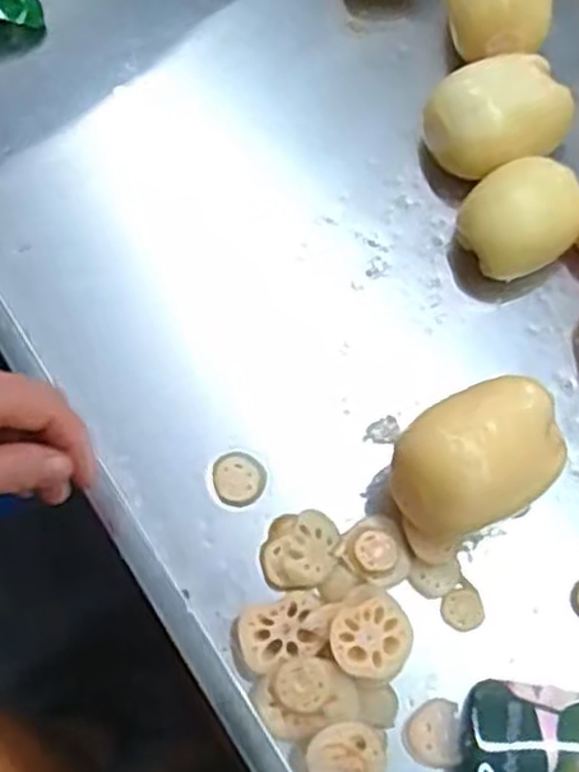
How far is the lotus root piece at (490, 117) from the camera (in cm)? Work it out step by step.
Edges: (424, 141), (569, 88)
Actual size ≈ 10.9 cm
Apparent size = √((569 - 424)² + (141 - 88)²) = 154 px
Focal length ≈ 850 px
Depth = focal length · actual size / apparent size = 850 · 10.9 / 154 = 60.2 cm
